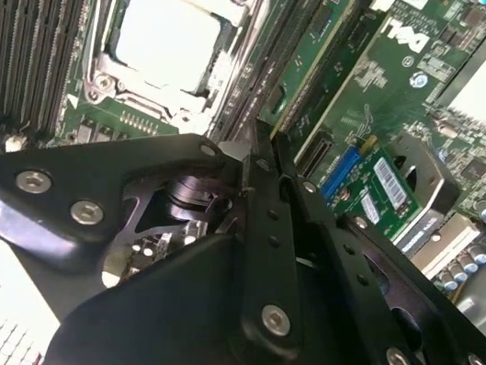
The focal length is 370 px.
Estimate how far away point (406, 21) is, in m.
0.169
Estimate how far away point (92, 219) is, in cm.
7.2
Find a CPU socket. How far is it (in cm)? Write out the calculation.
Location: (178, 18)
Edges: (91, 23), (252, 48)
Size in the image = sqrt((252 - 91)**2 + (48 - 23)**2) = 163 px
True size ~ 7.9 cm
Depth = focal length * true size / size in the image = 370 * 7.9 / 163 = 17.9 cm
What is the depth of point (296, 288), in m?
0.074
